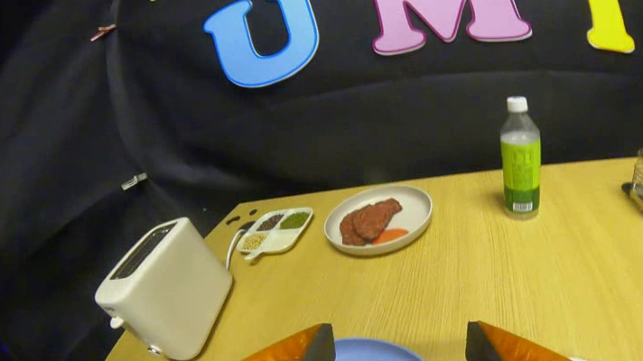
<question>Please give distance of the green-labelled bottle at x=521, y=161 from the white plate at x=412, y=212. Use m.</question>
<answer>Approx. 0.236 m</answer>
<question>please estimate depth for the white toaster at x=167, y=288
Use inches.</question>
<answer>Approx. 13.9 in</answer>
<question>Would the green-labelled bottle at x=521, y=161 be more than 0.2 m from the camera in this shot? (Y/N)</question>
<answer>Y</answer>
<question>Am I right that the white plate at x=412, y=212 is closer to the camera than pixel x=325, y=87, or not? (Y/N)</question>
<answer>Y</answer>
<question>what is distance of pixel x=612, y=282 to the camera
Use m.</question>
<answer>Approx. 0.208 m</answer>
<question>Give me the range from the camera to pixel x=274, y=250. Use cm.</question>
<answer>Approx. 56.4 cm</answer>
